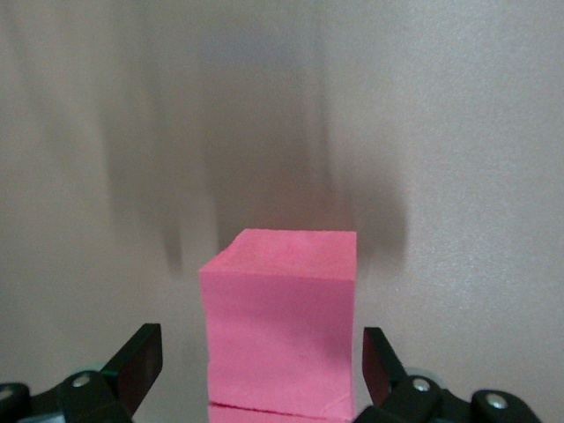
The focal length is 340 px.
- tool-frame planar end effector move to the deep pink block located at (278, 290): Right: 0.3 inches, up: 1.5 inches.
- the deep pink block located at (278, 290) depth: 4.9 inches.
